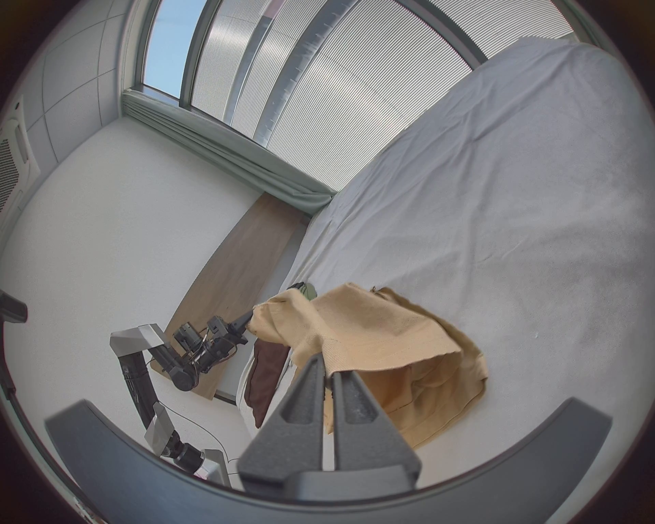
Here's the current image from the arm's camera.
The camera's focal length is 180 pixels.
How far does the spot at pixel (464, 219) lie from the point of view of this shot? Give it in mm. A rough figure will do. Tell me briefly.
It's 236 millimetres away.
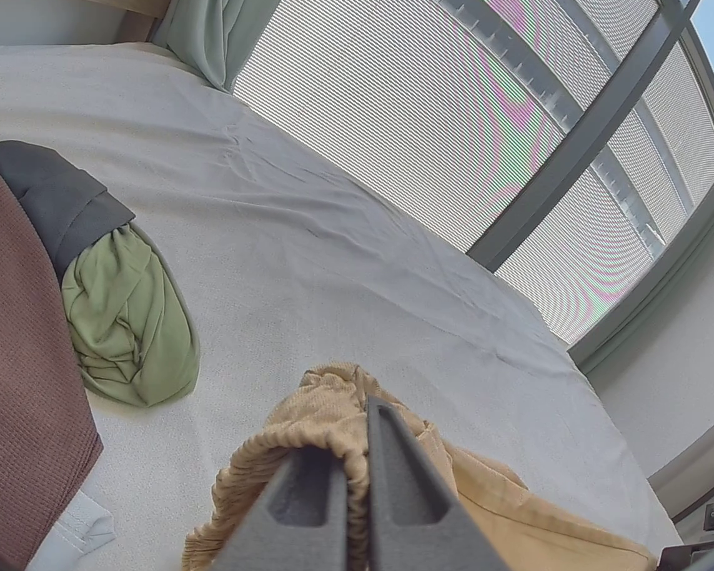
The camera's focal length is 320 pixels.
How far does the spot at pixel (145, 50) lie from the point of view of this shot? Give it in mm. A rough figure will do. Tell me briefly.
It's 639 millimetres away.
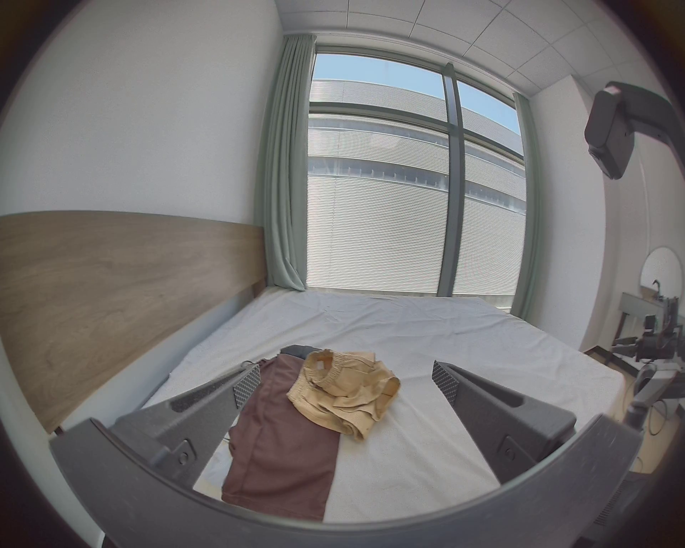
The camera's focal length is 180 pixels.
How far does the spot at pixel (243, 131) lie from the point of view of this shot? Give it in mm. A rough figure will do. Tell me briefly.
It's 911 millimetres away.
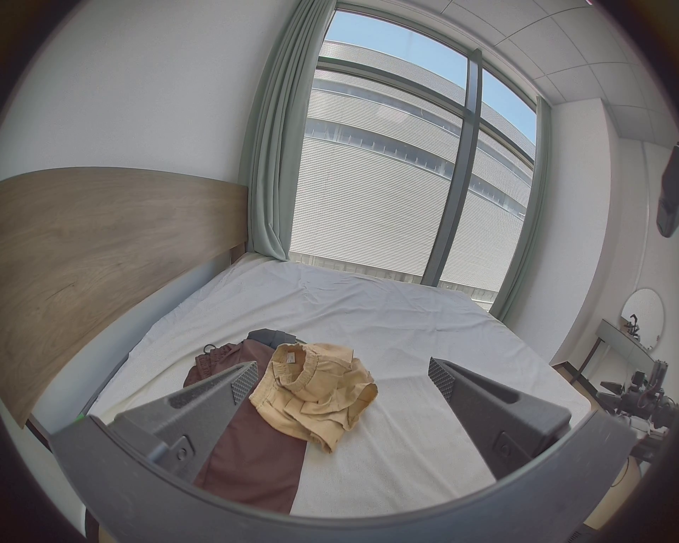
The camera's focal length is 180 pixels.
How far does the spot at pixel (328, 280) lie from the point of view of this shot? Give it in mm. A rough figure will do. Tell me briefly.
It's 1168 millimetres away.
